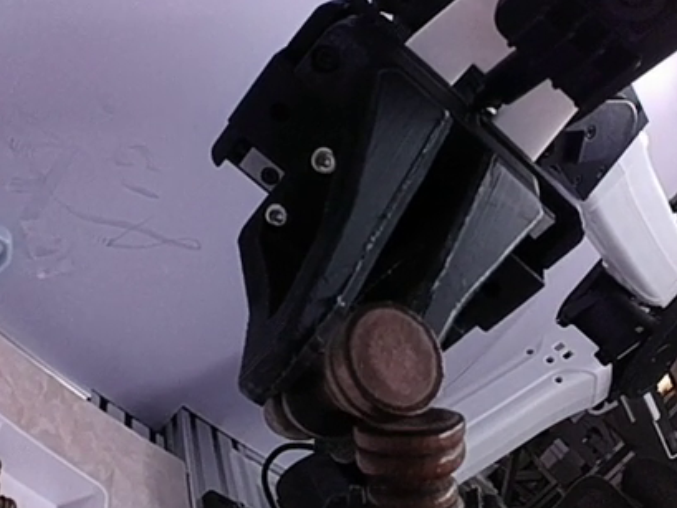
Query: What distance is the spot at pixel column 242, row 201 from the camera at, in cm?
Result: Around 51.9 centimetres.
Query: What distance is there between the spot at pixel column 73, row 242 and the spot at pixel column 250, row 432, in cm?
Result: About 28.2 centimetres.
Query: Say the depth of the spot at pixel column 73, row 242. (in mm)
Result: The camera is 490 millimetres from the spot at pixel column 73, row 242.
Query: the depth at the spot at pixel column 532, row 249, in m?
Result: The camera is 0.166 metres from the spot at pixel column 532, row 249.
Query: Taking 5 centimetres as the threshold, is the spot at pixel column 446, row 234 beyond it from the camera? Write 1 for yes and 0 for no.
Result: 1
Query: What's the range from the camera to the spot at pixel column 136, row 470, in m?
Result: 0.438 metres.
